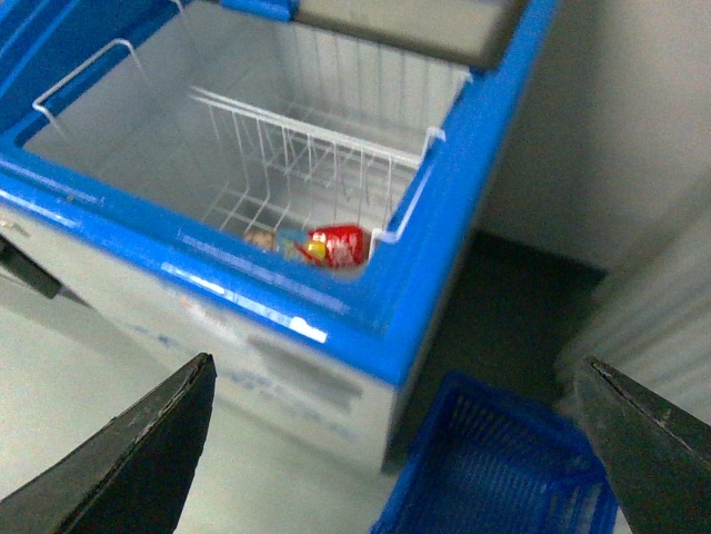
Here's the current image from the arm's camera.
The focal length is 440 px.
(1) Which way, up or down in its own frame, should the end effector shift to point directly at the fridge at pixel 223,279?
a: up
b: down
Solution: b
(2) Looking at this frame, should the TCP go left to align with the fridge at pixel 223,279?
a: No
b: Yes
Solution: b
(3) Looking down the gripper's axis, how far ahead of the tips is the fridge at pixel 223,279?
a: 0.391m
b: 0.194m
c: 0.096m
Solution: b
